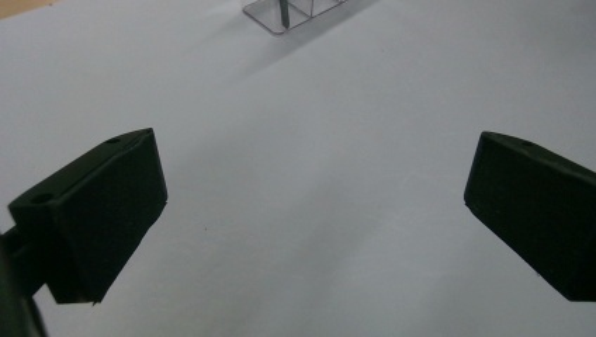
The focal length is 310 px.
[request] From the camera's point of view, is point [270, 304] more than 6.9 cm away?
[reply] yes
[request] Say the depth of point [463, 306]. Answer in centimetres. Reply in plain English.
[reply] Seen from the camera, point [463, 306] lies at a depth of 16.4 cm.
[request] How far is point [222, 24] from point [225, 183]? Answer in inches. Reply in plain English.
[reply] Taking depth into account, point [222, 24] and point [225, 183] are 6.9 in apart.
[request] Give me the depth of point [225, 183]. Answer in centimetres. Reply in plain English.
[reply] Point [225, 183] lies at roughly 20.1 cm from the camera.
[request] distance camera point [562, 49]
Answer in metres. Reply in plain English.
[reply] The distance from the camera to point [562, 49] is 0.285 m.
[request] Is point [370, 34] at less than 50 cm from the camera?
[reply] yes
